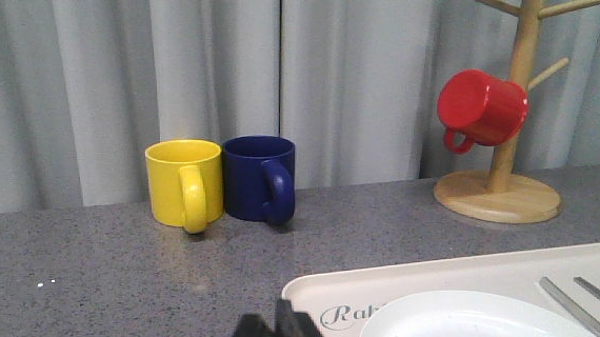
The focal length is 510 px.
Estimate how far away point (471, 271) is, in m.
0.50
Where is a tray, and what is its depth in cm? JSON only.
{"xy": [340, 300], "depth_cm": 46.4}
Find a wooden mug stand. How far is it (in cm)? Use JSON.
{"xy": [497, 195], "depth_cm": 64.8}
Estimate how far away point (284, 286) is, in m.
0.47
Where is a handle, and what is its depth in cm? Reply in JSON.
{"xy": [191, 176], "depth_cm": 55.7}
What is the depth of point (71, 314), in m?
0.45
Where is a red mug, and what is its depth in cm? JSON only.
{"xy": [483, 107], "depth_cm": 53.4}
